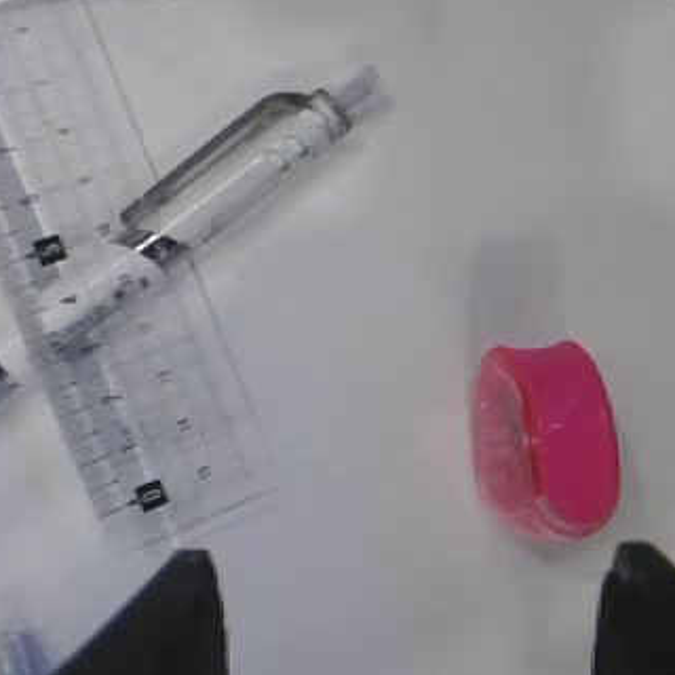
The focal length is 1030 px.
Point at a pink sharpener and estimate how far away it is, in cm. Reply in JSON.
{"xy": [543, 420], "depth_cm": 19.5}
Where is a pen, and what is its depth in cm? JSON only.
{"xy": [199, 199], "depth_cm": 20.5}
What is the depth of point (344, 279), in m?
0.22
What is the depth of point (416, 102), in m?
0.23
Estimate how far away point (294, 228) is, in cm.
21.8
